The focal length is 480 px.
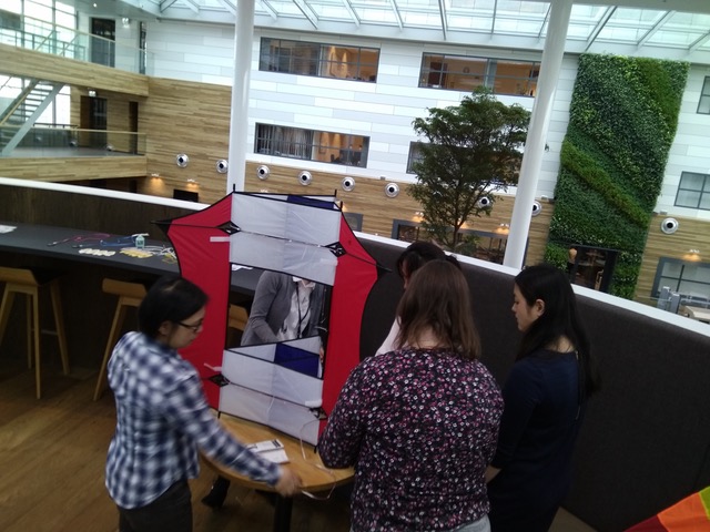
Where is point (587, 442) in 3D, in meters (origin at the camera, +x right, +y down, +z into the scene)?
(0.98, 0.75, 2.02)

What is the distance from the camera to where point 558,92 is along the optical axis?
1329 centimetres

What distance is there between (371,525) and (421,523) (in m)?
0.11

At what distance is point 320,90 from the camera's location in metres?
14.1

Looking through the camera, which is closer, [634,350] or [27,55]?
[634,350]

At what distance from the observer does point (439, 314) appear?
3.57 ft

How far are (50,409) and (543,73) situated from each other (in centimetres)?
526

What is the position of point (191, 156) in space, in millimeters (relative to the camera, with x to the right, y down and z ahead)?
(-5025, -3355, 14703)

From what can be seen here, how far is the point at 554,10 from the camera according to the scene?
482 centimetres

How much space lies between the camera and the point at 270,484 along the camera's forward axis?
4.70ft

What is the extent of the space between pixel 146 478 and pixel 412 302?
0.89 metres

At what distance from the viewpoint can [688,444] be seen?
172 centimetres

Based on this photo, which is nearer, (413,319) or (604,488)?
(413,319)

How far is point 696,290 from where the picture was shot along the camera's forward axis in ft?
42.8

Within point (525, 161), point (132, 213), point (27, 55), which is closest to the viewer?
point (132, 213)

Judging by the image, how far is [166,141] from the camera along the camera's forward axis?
1480 centimetres

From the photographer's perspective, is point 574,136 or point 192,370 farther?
point 574,136

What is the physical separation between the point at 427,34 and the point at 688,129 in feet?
24.4

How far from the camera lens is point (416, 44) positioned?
43.9 ft

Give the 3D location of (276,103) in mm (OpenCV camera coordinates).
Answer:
(-2339, -4861, 14320)

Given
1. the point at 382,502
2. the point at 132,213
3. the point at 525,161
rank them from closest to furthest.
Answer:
1. the point at 382,502
2. the point at 132,213
3. the point at 525,161

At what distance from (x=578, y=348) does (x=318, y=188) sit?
13232mm

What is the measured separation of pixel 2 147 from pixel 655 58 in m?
15.4
